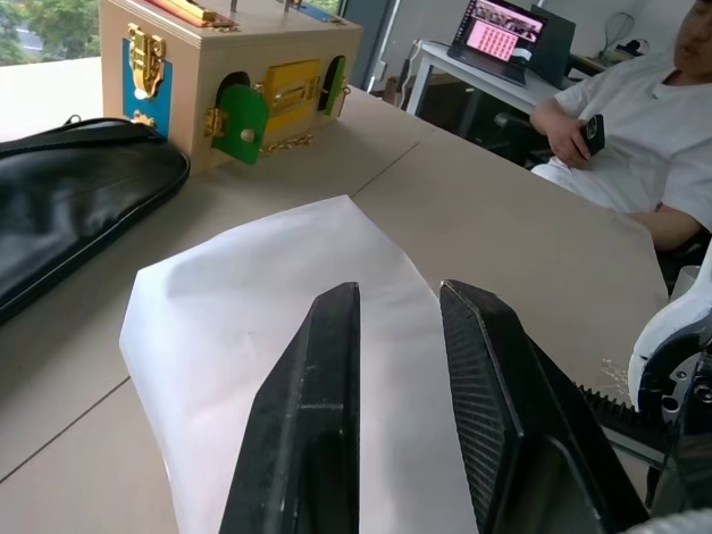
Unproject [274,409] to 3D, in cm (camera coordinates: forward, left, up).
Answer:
(6.3, 1.1, -2.0)

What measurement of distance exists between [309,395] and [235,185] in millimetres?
416

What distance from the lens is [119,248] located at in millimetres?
339

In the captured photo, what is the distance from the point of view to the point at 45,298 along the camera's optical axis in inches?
11.27

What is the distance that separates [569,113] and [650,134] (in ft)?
0.70

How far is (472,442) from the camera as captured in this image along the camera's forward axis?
0.07m

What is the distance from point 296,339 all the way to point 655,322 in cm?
12.3

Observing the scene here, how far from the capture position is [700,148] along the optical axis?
92.7 cm

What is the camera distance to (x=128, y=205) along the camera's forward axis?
0.34 meters

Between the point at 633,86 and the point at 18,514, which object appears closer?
the point at 18,514

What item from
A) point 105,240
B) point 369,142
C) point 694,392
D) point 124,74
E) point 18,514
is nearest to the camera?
point 694,392

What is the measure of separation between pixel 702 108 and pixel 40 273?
118.7cm

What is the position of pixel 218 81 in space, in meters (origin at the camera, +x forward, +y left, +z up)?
(0.401, 0.123, 0.167)

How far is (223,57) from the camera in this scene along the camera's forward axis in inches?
15.42

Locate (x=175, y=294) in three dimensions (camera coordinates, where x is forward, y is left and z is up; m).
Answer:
(0.205, 0.083, -0.013)

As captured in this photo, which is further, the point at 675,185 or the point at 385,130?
the point at 675,185

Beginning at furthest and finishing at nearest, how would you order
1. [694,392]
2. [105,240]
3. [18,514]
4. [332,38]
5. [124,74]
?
[332,38], [124,74], [105,240], [18,514], [694,392]

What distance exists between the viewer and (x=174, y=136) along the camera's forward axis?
422 millimetres

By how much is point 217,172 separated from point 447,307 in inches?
16.13

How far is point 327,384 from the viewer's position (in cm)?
6.3

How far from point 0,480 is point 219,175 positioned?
1.033ft

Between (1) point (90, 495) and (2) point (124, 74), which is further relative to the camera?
(2) point (124, 74)

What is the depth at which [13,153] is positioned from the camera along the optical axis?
329mm
